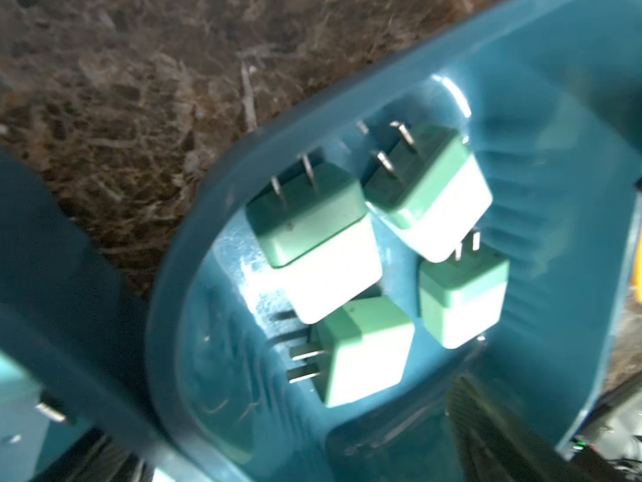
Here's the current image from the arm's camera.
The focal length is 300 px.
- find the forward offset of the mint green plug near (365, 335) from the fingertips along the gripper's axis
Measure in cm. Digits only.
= 3.7
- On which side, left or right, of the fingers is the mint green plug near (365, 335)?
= right
